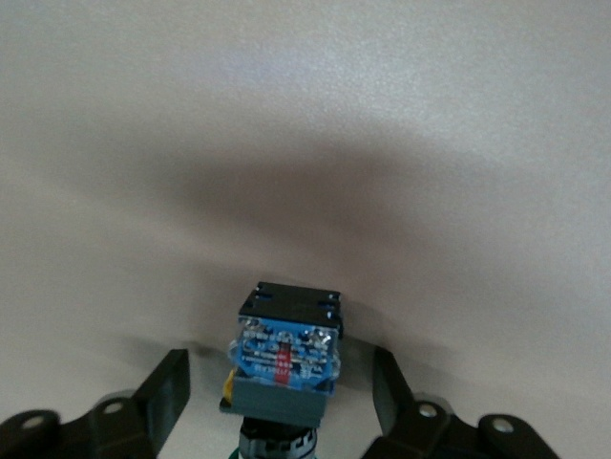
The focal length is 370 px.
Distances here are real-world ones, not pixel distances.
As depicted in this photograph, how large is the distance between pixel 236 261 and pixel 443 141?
86 millimetres

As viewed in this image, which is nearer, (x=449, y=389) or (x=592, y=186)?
(x=592, y=186)

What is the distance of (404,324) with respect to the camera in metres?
0.142

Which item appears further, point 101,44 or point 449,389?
point 449,389

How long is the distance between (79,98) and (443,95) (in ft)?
0.415

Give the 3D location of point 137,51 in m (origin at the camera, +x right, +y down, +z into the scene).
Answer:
(-0.058, -0.061, 0.125)

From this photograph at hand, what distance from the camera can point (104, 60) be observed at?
0.416 ft

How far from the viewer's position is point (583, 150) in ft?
0.394

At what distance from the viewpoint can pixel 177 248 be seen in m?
0.142

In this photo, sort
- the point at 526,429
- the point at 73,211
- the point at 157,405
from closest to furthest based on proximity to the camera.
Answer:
the point at 526,429
the point at 157,405
the point at 73,211

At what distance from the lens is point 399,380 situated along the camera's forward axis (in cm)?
12.7

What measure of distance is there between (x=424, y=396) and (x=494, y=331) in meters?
0.042

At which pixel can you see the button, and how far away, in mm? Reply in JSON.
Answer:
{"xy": [286, 360], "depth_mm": 119}

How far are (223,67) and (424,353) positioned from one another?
12.8cm

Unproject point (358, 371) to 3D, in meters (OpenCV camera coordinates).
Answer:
(0.020, 0.057, 0.149)

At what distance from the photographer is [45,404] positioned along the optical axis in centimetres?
16.8

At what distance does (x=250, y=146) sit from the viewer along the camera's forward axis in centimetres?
13.0

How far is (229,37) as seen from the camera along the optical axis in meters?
0.121
